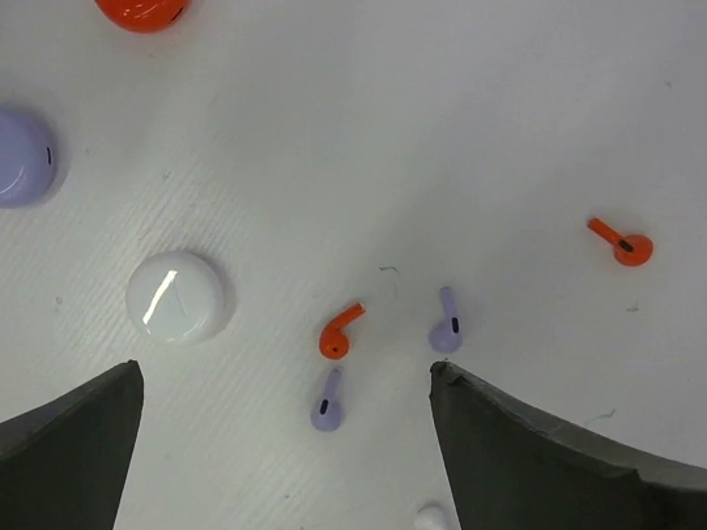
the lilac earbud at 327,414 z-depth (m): 0.263
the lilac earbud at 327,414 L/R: right
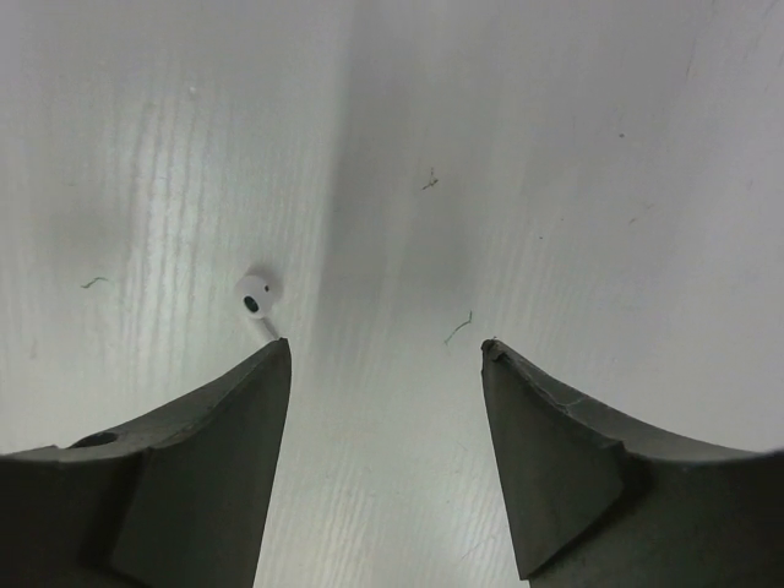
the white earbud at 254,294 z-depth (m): 0.177
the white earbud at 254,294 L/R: left
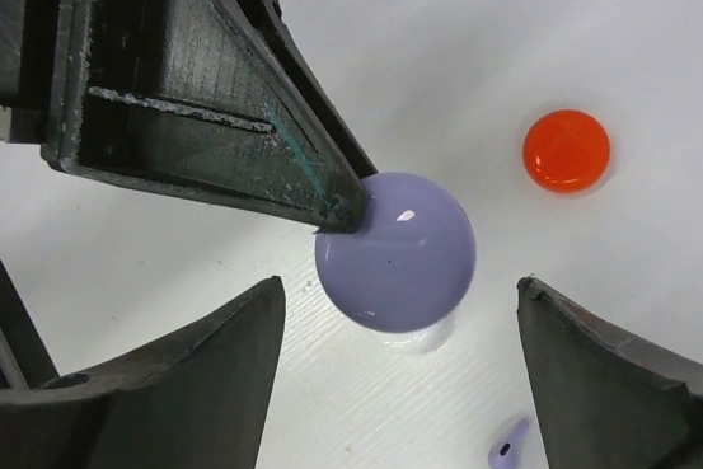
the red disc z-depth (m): 0.285
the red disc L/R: right
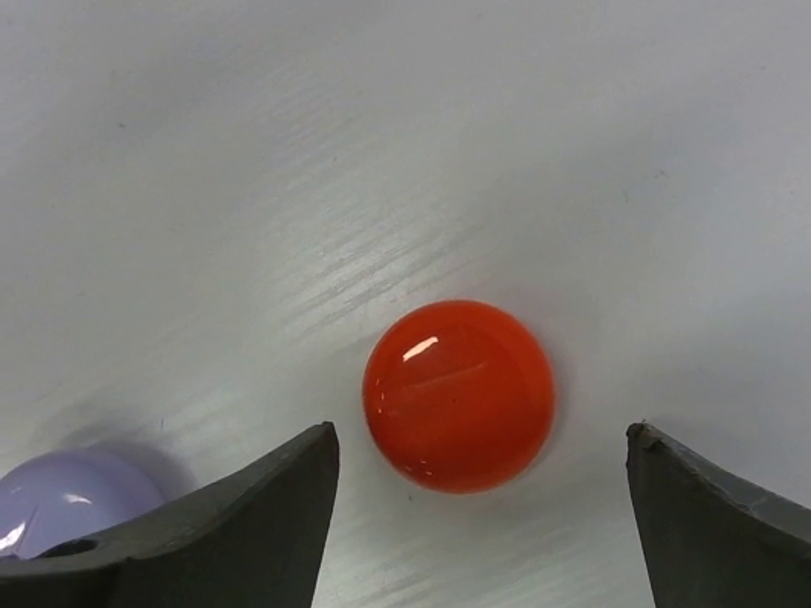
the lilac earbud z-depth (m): 0.153
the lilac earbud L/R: left
